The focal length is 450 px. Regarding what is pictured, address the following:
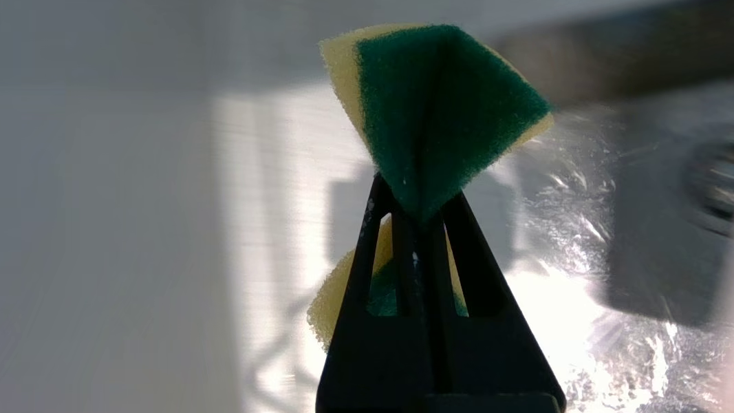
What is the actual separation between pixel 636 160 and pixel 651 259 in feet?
0.37

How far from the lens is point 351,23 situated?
1.148 ft

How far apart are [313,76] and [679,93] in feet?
1.36

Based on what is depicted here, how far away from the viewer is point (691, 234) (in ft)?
1.58

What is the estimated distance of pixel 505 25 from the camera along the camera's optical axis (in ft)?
1.09

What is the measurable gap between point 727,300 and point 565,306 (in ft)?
0.55

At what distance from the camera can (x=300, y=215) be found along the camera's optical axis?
0.35 m

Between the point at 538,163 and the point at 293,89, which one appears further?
the point at 538,163

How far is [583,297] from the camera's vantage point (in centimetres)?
49.0

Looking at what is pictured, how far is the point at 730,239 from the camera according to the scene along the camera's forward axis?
475 mm

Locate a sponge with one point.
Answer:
(435,109)

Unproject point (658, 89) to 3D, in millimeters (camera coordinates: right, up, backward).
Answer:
(323, 130, -483)

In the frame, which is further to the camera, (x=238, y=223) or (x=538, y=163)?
(x=538, y=163)

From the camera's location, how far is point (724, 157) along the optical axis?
483mm

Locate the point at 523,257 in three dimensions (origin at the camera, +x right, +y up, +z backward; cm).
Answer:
(17.7, -5.8, -50.4)

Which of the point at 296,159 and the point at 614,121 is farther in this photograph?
the point at 614,121

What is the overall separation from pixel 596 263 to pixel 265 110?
15.30 inches

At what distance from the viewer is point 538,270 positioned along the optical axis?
50.1 cm
